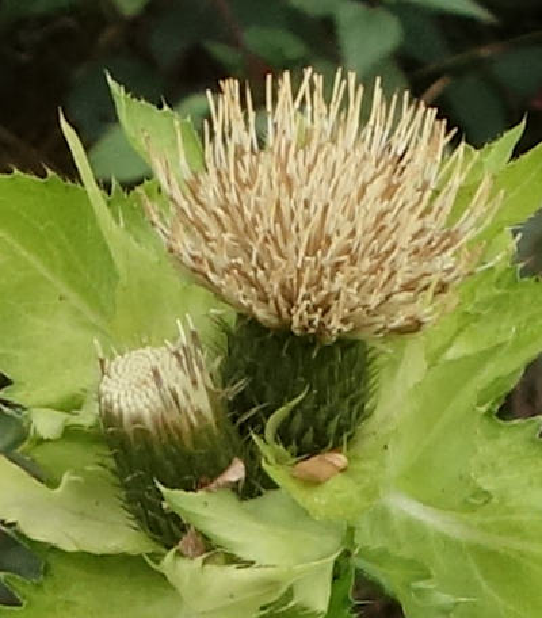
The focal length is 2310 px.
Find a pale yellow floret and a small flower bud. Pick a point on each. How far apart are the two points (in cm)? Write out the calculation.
Pale yellow floret: at (323, 208), depth ≈ 23.8 cm
Small flower bud: at (163, 427), depth ≈ 23.4 cm
Offset in the image plane ≈ 2.8 cm
Depth offset = 23.8 - 23.4 = 0.4 cm
Total distance = sqrt(offset in the image plane^2 + depth offset^2) = sqrt(2.8^2 + 0.4^2) = 2.8 cm
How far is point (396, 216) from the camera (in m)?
0.24
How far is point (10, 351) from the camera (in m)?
0.25
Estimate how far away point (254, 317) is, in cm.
24.0
